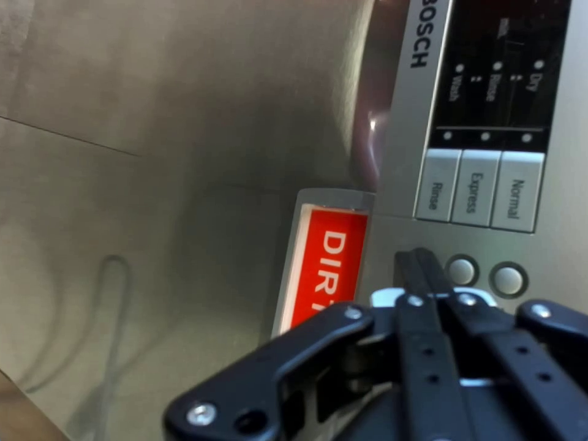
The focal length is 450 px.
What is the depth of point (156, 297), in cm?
34.6
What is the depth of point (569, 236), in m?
0.161
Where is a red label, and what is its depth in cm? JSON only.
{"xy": [337, 227], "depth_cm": 22.8}
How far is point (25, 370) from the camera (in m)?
0.472
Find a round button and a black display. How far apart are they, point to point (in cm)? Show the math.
Round button: pixel (509, 279), depth: about 16.8 cm
Black display: pixel (506, 32), depth: about 18.4 cm
Gap across the image: about 9.9 cm
Depth gap = 18.4 - 16.8 = 1.6 cm
Total distance = sqrt(gap across the image^2 + depth gap^2) = sqrt(9.9^2 + 1.6^2) = 10.0 cm
